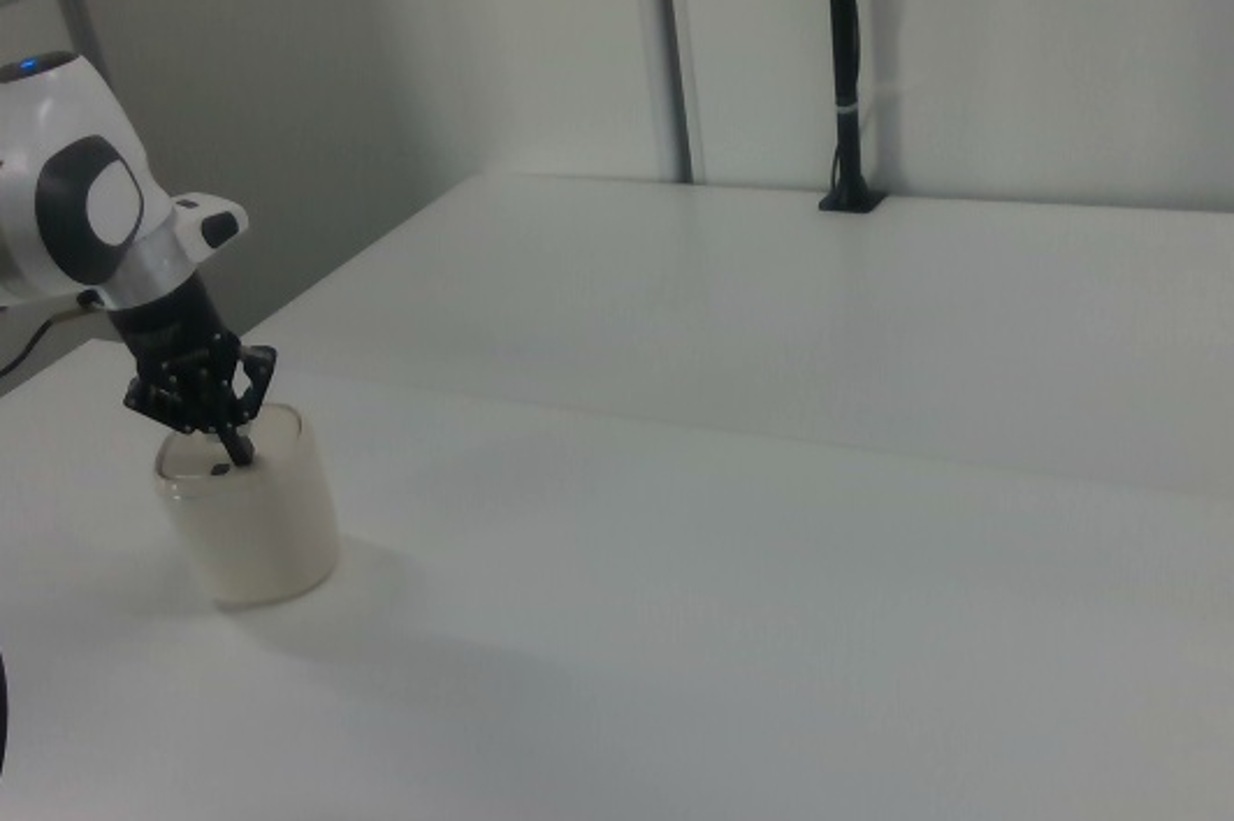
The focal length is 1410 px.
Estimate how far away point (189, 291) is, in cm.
107.9
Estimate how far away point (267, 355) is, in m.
1.14
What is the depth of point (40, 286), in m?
0.94
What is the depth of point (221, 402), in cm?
114.5
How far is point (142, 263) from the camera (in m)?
1.03
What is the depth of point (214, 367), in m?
1.13
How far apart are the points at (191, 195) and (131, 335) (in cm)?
12.4
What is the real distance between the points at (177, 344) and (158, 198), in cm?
11.2
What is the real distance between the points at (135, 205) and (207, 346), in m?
0.16
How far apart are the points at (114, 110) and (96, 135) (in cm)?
3.4
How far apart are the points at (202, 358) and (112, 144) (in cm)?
19.3
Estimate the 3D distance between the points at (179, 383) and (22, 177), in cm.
24.6
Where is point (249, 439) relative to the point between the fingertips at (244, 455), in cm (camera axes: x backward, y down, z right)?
1.8, -1.3, 0.9
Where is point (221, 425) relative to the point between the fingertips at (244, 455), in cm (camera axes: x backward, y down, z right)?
3.0, -2.4, -1.1
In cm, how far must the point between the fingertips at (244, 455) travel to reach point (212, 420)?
5.2
